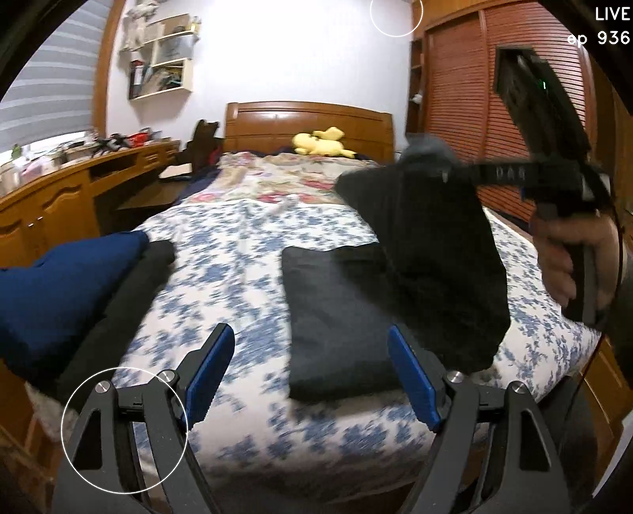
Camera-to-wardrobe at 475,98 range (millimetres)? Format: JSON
{"result_mm": 917}
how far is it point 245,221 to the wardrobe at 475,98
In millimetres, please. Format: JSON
{"result_mm": 1425}
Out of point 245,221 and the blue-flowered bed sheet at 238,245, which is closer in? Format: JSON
{"result": "blue-flowered bed sheet at 238,245"}
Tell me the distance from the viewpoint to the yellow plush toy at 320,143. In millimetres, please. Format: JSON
{"result_mm": 1591}
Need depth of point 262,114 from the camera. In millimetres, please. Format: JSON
{"result_mm": 1600}
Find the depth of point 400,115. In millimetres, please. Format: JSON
{"result_mm": 1760}
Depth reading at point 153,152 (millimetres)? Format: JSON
{"result_mm": 1238}
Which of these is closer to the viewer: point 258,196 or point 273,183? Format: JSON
{"result": "point 258,196"}
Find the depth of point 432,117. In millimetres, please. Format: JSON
{"result_mm": 1354}
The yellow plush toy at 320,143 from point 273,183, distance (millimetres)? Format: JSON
{"result_mm": 782}
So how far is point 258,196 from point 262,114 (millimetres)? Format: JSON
{"result_mm": 1205}
